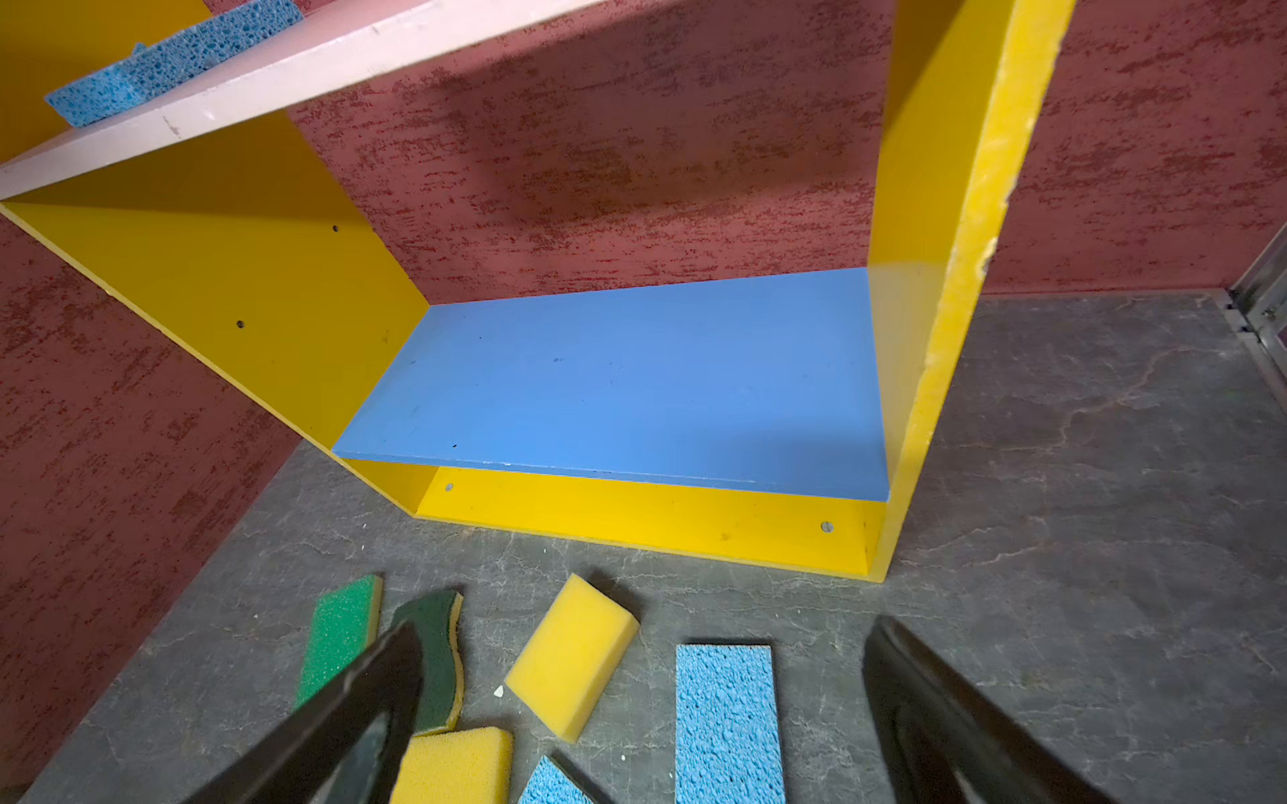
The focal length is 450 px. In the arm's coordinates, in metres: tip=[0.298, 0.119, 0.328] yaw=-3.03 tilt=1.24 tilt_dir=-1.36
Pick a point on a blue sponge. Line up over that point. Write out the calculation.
Blue sponge: pixel (726, 705)
Spot straight below the gripper: (766, 796)
Error right in the picture ~ -0.020 m
Error up in the picture ~ 0.048 m
Picture right, in the arm's axes = (cos(yaw), sin(yaw)) = (cos(-3.03), sin(-3.03)) = (-0.994, -0.111)
Picture up, in the arm's axes = (-sin(yaw), cos(yaw)) = (0.111, -0.994)
Move = error right * picture right + error up * picture up = -0.020 * (-0.994, -0.111) + 0.048 * (0.111, -0.994) = (0.025, -0.045) m
Target = tip + move = (0.298, 0.119) + (0.025, -0.045) = (0.323, 0.074) m
Length of the move = sqrt(0.025**2 + (-0.045)**2) = 0.051 m
Already lined up (within 0.02 m)? 0.051 >= 0.02, so no
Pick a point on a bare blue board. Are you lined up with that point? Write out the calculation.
Bare blue board: pixel (699, 383)
Spot straight below the gripper: (766, 796)
Error right in the picture ~ 0.003 m
Error up in the picture ~ 0.227 m
Picture right, in the arm's axes = (cos(yaw), sin(yaw)) = (cos(-3.03), sin(-3.03)) = (-0.994, -0.111)
Picture up, in the arm's axes = (-sin(yaw), cos(yaw)) = (0.111, -0.994)
Move = error right * picture right + error up * picture up = 0.003 * (-0.994, -0.111) + 0.227 * (0.111, -0.994) = (0.022, -0.226) m
Target = tip + move = (0.298, 0.119) + (0.022, -0.226) = (0.320, -0.107) m
Length of the move = sqrt(0.022**2 + (-0.226)**2) = 0.227 m
Lined up (within 0.02 m)? 0.227 >= 0.02, so no
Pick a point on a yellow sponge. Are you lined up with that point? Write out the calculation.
Yellow sponge: pixel (570, 657)
Spot straight below the gripper: (766, 796)
Error right in the picture ~ -0.143 m
Error up in the picture ~ 0.082 m
Picture right, in the arm's axes = (cos(yaw), sin(yaw)) = (cos(-3.03), sin(-3.03)) = (-0.994, -0.111)
Picture up, in the arm's axes = (-sin(yaw), cos(yaw)) = (0.111, -0.994)
Move = error right * picture right + error up * picture up = -0.143 * (-0.994, -0.111) + 0.082 * (0.111, -0.994) = (0.151, -0.066) m
Target = tip + move = (0.298, 0.119) + (0.151, -0.066) = (0.449, 0.053) m
Length of the move = sqrt(0.151**2 + (-0.066)**2) = 0.165 m
Lined up (within 0.02 m)? 0.165 >= 0.02, so no
